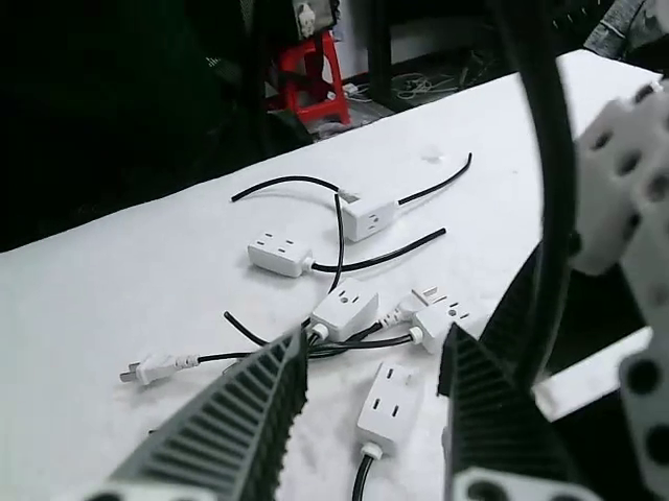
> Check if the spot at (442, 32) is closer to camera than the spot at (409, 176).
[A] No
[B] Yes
A
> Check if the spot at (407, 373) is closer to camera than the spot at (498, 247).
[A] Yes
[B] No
A
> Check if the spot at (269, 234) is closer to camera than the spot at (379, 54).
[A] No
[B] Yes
B
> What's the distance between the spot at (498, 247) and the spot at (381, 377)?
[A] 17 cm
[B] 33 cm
A
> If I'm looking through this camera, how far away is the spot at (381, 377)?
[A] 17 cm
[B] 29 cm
B
